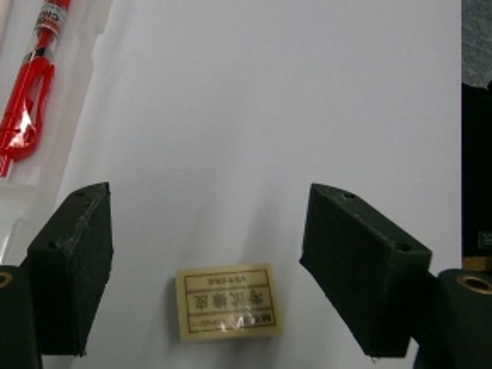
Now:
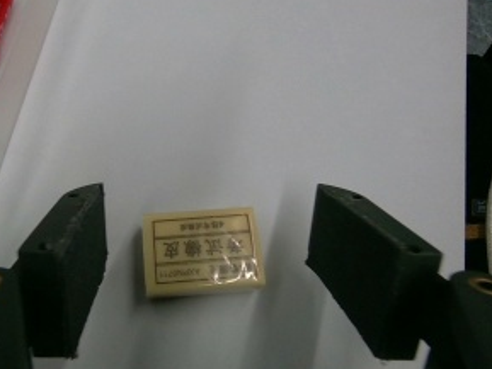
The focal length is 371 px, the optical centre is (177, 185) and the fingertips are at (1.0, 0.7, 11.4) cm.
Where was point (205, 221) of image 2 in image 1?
[229, 276]
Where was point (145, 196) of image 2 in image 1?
[175, 250]
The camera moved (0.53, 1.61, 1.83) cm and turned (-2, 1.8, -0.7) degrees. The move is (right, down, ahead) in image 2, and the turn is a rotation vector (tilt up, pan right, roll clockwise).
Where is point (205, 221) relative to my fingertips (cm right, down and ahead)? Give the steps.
Same point in image 1: (229, 276)
Lens distortion: small
Corrected for the turn = (229, 276) rotated by (2, -1.8, 0.7) degrees = (216, 263)
Shift in y = 263 − 221 = 42 px
Pixels from centre = 263 − 185 = 78 px
Depth = (focal length × move down − pixels from centre × move ahead) / shift = (371 × 1.61 − 78 × 1.83) / 42 = (597.31 − 142.74) / 42 = 454.57 / 42 = 10.8 cm
Right of the camera = (x − centre x) × depth / focal length = (205 − 177) × 10.8 / 371 = 0.8 cm
Down from the camera = (y − centre y) × depth / focal length = (221 − 185) × 10.8 / 371 = 1.0 cm
Offset = (right, down, depth) − fingertips = (0.8, 1.0, 10.8) − (1.0, 0.7, 11.4) = (-0.2, 0.3, -0.6) cm
Between the fingers? yes
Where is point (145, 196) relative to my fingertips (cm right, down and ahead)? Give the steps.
Same point in image 1: (175, 250)
Lens distortion: small
Corrected for the turn = (175, 250) rotated by (2, -1.8, 0.7) degrees = (163, 237)
Shift in y = 237 − 196 = 41 px
Pixels from centre = 237 − 185 = 52 px
Depth = (focal length × move down − pixels from centre × move ahead) / shift = (371 × 1.61 − 52 × 1.83) / 41 = (597.31 − 95.16) / 41 = 502.15 / 41 = 12.2 cm
Right of the camera = (x − centre x) × depth / focal length = (145 − 177) × 12.2 / 371 = -1.1 cm
Down from the camera = (y − centre y) × depth / focal length = (196 − 185) × 12.2 / 371 = 0.4 cm
Offset = (right, down, depth) − fingertips = (-1.1, 0.4, 12.2) − (1.0, 0.7, 11.4) = (-2.1, -0.3, 0.8) cm
Between the fingers? maybe
